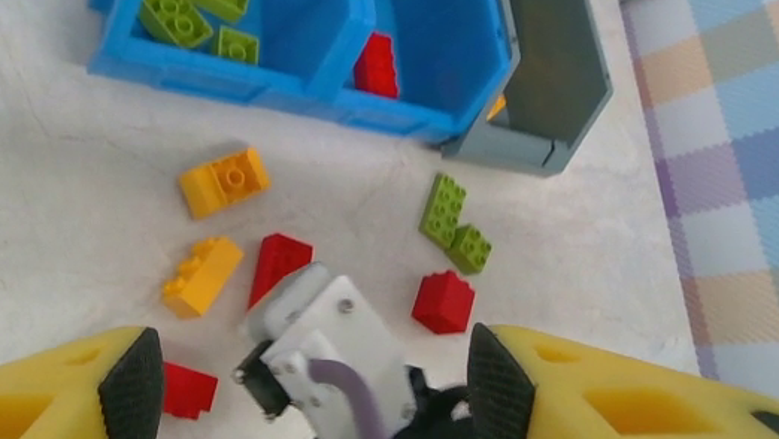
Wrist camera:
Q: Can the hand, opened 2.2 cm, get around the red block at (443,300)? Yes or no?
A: no
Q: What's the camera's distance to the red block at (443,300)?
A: 45.9 cm
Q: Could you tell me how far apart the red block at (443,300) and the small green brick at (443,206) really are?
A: 9.1 cm
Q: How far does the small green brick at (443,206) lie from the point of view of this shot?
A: 52.1 cm
